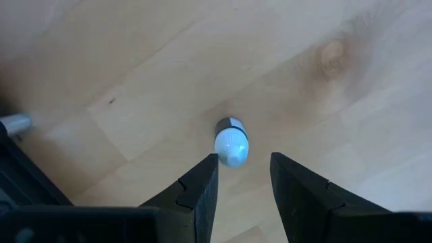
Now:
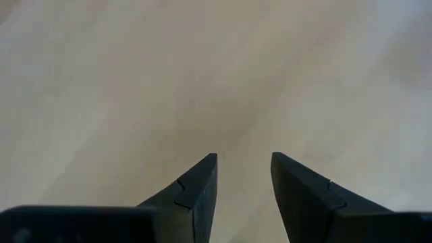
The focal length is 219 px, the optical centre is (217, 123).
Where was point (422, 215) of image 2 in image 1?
on the gripper
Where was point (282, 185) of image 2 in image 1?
on the gripper
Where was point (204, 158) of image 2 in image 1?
on the gripper
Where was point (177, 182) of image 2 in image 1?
on the gripper
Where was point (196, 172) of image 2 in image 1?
on the gripper
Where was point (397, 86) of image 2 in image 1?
out of view
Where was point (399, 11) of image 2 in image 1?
out of view
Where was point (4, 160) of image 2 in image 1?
out of view
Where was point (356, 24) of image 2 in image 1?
out of view
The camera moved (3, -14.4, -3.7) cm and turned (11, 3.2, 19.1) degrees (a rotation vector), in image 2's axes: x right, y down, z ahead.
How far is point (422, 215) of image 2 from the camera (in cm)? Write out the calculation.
Match in image 1: it moves with the camera, so can't triangulate
Depth ≈ 3.4 cm
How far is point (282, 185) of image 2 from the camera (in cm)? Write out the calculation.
Match in image 1: it moves with the camera, so can't triangulate
Depth ≈ 8.8 cm
